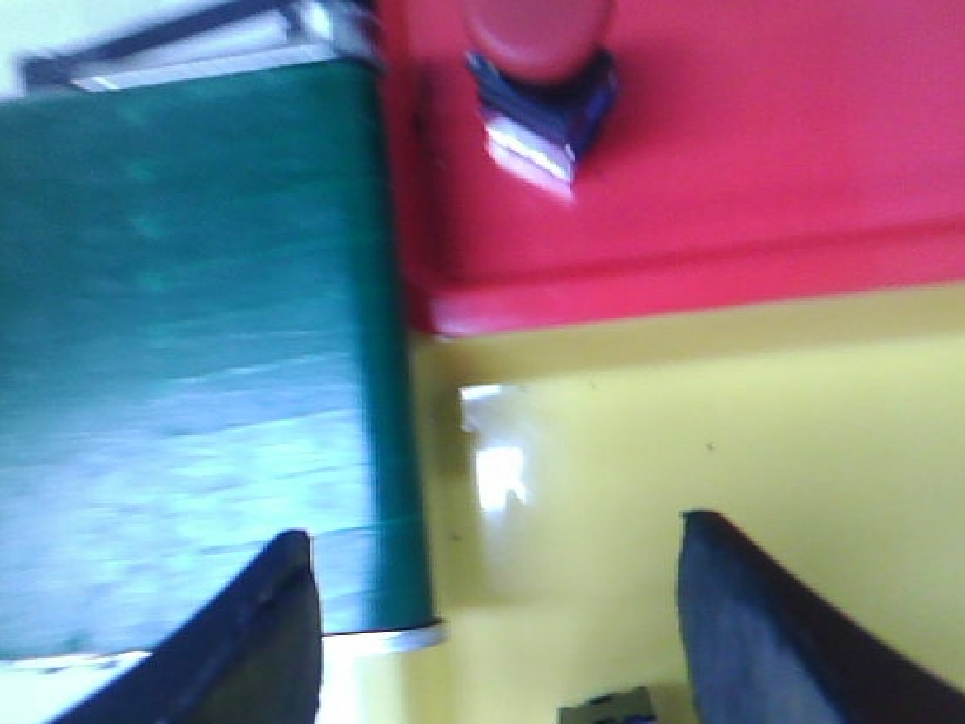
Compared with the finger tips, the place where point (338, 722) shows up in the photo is lower.
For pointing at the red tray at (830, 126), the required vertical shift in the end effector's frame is up.
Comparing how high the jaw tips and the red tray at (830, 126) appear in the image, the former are lower.
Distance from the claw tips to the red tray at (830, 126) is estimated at 22.3 cm.
